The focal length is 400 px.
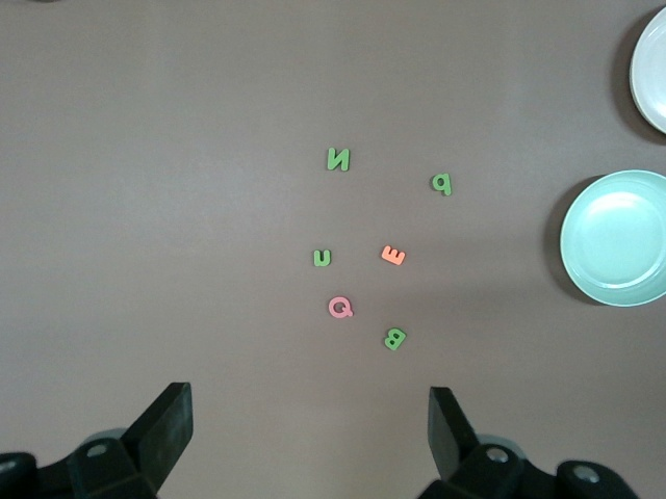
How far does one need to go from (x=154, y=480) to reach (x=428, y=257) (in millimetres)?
525

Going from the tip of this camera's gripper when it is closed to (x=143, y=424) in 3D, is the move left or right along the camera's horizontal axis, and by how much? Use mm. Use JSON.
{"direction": "left", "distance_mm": 47}

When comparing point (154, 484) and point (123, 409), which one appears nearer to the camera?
point (154, 484)

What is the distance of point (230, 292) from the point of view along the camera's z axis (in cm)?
61.7

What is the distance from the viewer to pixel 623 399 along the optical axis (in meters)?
0.628

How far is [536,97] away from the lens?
1.908ft

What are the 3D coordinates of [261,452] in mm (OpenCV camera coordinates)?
(-120, 320, 645)

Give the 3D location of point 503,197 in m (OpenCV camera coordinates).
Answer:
(0.248, -0.085, 0.597)

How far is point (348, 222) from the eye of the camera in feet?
1.982

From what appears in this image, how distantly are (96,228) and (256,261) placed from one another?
250 millimetres

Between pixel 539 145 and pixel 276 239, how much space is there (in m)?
0.413

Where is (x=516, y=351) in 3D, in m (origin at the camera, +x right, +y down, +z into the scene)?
(0.279, 0.152, 0.622)

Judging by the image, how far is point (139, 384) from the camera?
0.635m

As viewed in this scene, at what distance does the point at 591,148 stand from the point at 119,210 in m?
0.710

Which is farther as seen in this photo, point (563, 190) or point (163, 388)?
point (163, 388)

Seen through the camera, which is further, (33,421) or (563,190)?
(33,421)

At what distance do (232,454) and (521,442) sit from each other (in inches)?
18.25

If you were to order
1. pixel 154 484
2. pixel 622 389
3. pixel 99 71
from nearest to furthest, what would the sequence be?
pixel 154 484 < pixel 99 71 < pixel 622 389

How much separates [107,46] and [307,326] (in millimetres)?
507

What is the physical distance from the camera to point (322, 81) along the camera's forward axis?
0.583 meters

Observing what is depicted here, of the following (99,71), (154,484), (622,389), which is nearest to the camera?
(154,484)

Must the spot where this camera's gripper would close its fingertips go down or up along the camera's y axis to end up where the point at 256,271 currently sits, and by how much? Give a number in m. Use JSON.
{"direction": "up", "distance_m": 0.035}

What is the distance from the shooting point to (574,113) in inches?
22.96

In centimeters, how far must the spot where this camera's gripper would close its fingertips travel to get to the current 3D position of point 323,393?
49.4

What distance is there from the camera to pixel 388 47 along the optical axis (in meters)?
0.577

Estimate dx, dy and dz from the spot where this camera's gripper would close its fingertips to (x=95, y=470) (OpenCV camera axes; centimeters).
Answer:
(-4.8, -1.0, -6.8)

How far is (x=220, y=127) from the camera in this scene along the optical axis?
0.592m
